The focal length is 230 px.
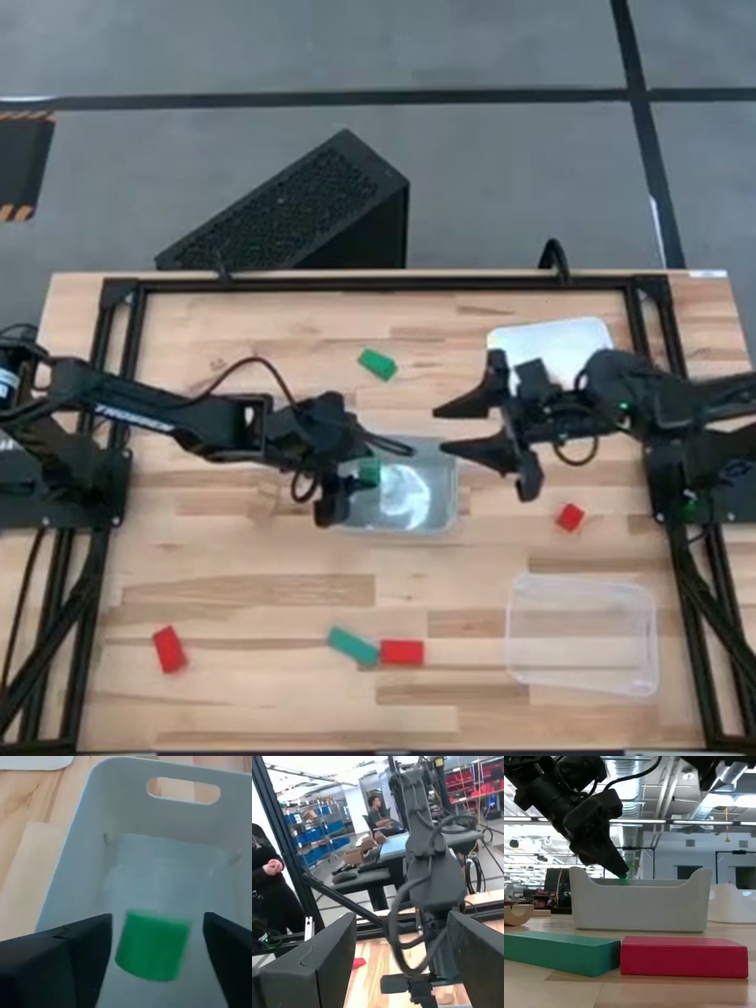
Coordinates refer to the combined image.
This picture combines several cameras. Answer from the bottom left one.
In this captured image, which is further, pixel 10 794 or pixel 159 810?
pixel 10 794

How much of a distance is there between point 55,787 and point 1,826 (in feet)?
0.244

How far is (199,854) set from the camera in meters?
0.222

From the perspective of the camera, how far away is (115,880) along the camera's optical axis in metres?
0.211

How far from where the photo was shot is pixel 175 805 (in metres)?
0.191

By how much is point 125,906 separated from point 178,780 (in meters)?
0.175

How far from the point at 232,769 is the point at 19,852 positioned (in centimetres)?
27.6

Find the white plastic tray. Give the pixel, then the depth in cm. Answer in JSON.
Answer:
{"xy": [77, 867], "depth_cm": 15.2}

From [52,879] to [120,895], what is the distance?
9.2 centimetres

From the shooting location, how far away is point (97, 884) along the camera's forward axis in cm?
20.2

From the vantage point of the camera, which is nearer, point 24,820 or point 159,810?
point 159,810

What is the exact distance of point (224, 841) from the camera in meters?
0.213

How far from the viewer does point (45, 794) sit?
0.259 meters

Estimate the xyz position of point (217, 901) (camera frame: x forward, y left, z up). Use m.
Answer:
(0.201, -0.083, -0.018)

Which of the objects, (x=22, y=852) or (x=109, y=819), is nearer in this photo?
(x=109, y=819)

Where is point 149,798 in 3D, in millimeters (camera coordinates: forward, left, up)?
(190, -20, 70)

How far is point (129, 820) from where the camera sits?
8.39 inches

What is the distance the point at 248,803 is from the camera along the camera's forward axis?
17.2cm
